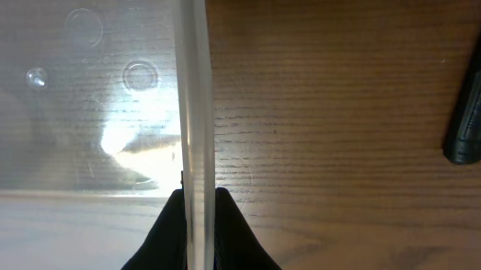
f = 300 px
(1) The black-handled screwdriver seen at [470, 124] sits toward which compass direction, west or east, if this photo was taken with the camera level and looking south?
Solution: west
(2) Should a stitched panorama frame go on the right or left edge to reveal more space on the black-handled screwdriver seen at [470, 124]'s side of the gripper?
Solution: right
